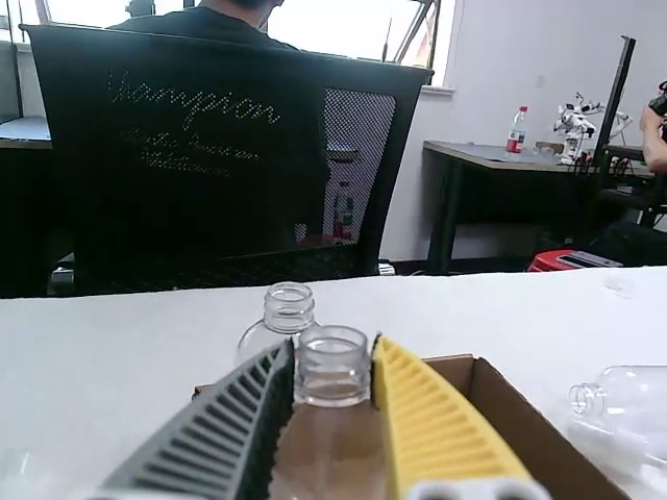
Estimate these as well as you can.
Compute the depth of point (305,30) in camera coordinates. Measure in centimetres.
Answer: The depth is 225.9 centimetres.
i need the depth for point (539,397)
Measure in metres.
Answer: Roughly 0.300 metres.
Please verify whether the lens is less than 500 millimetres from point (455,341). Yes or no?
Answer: Yes.
